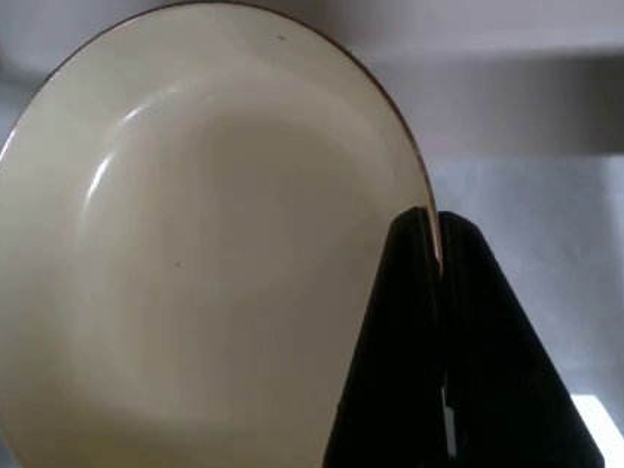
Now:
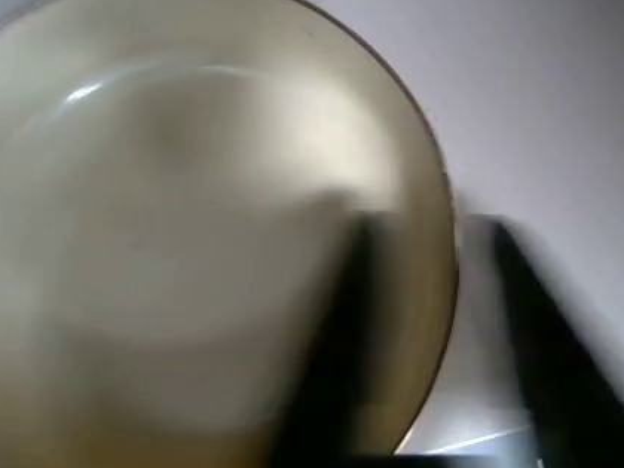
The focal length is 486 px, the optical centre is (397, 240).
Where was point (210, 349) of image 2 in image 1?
out of view
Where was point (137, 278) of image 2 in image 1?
out of view
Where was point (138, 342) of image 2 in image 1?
out of view
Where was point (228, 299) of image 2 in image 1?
out of view
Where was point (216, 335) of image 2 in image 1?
out of view
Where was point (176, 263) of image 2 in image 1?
out of view
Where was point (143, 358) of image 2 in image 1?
out of view
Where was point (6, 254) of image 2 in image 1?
out of view
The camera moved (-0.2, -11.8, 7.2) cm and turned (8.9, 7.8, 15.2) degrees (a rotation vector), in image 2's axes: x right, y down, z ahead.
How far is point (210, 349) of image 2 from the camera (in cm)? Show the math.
Match in image 1: out of view, so can't triangulate
Estimated depth ≈ 14.6 cm
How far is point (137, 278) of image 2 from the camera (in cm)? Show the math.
Match in image 1: out of view, so can't triangulate
Estimated depth ≈ 14.8 cm
